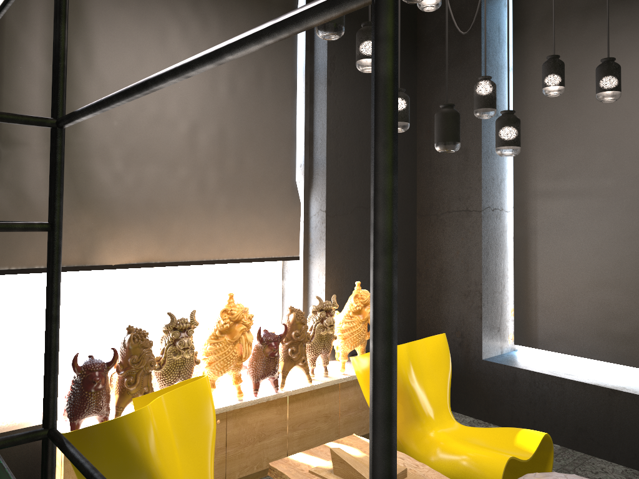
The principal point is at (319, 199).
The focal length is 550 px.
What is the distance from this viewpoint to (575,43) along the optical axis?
443 centimetres

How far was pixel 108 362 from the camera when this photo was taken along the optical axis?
277 centimetres

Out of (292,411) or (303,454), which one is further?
(292,411)

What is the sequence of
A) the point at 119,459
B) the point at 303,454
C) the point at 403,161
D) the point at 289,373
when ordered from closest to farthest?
1. the point at 119,459
2. the point at 303,454
3. the point at 289,373
4. the point at 403,161

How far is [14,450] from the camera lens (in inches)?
121

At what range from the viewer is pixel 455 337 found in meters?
4.69

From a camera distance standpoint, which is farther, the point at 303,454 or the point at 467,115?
the point at 467,115

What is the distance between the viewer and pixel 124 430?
2.06 m

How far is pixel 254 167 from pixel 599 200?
2656 millimetres

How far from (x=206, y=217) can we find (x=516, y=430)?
2378 millimetres

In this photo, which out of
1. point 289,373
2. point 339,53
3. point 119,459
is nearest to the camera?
point 119,459

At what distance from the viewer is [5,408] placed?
3065mm

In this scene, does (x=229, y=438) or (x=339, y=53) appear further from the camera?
(x=339, y=53)

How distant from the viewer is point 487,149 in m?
4.61

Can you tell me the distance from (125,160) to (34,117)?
3.07 m

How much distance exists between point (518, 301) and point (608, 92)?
2126 centimetres

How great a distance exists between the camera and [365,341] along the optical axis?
3.97m

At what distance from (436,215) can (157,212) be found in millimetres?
2443

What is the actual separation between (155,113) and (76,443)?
215cm

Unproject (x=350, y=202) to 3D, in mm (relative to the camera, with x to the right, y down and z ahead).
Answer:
(252, 23, 4505)

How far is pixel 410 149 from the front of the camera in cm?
501

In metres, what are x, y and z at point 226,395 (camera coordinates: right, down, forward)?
(-0.58, 1.21, 3.42)

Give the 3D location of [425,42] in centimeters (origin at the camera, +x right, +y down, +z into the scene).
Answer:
(97, -144, 503)
